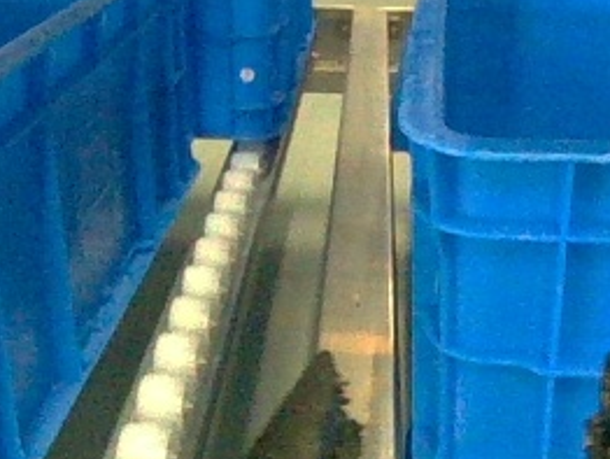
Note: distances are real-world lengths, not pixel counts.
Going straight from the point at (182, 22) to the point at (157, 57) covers 7.0 centimeters.
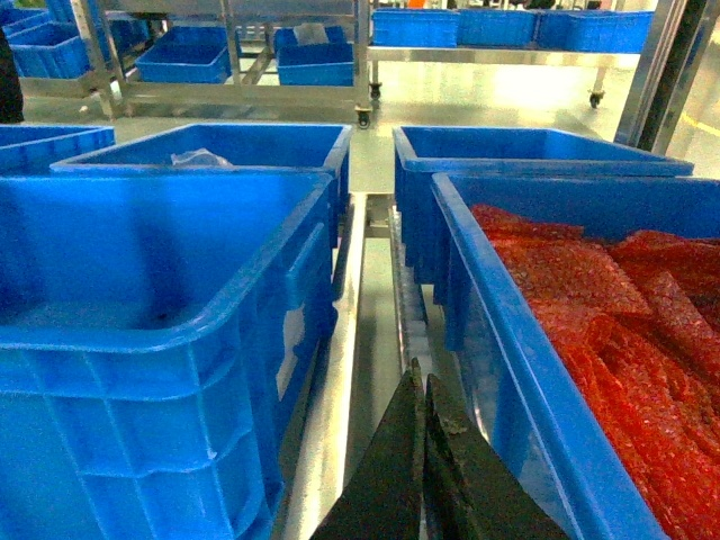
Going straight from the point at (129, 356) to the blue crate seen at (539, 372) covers 17.3 centimeters.
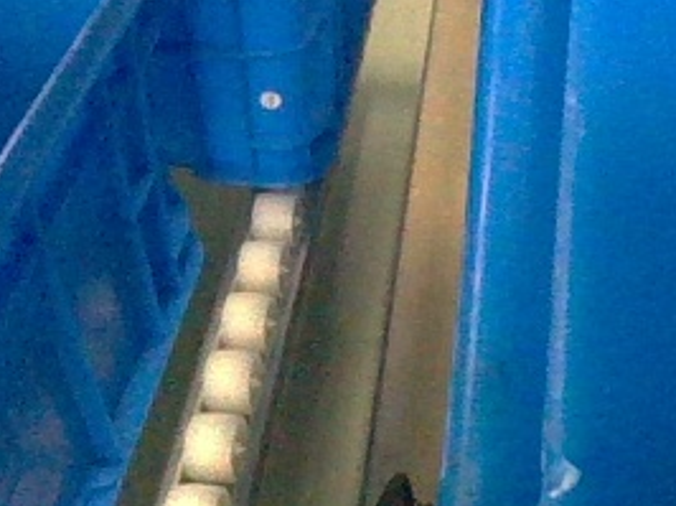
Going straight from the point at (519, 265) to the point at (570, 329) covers 1.1 centimeters.
